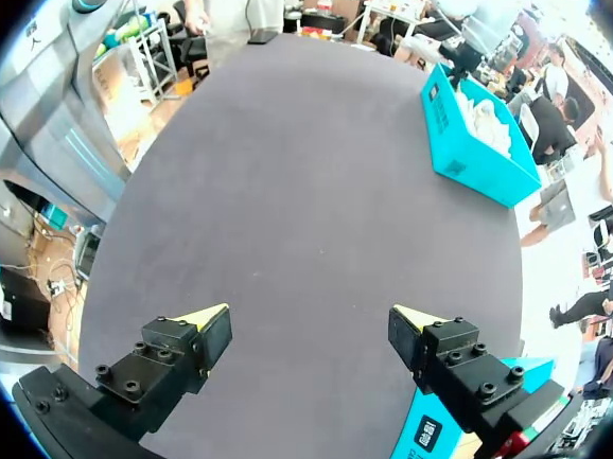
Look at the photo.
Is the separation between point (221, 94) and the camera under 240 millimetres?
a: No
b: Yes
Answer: a
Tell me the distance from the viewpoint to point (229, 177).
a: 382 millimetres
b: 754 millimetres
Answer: a
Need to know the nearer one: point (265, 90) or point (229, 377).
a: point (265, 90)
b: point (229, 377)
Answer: b
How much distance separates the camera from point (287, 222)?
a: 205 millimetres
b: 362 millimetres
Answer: b
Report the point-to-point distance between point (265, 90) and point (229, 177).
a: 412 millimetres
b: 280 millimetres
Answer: b
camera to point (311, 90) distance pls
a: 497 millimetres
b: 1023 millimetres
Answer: a
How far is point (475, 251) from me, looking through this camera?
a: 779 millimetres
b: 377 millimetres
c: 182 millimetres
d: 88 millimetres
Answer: b
